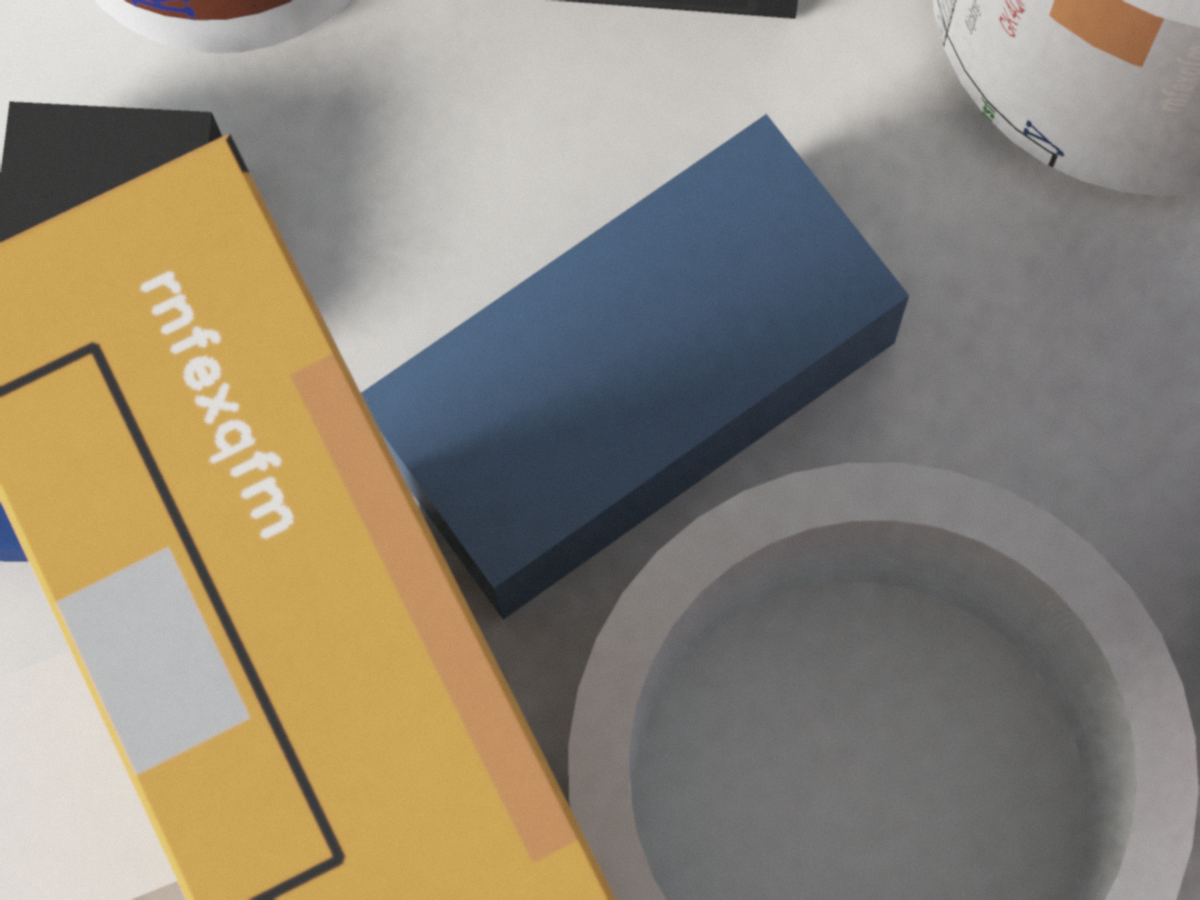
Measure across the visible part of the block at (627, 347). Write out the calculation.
True span ≈ 4.6 cm
Edges: (561, 254), (714, 470)
Span in pixels = √((714 - 561)² + (470 - 254)²) = 265 px
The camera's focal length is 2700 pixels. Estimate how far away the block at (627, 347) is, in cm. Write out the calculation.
Distance from the camera = focal length × true span / span in pixels = 2700 × 4.6 / 265 = 46.9 cm
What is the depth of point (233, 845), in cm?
26.7
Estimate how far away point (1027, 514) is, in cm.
41.3
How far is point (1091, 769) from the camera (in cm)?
44.3
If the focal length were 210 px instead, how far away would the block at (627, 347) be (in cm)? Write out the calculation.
Distance from the camera = focal length × true span / span in pixels = 210 × 4.6 / 265 = 3.6 cm
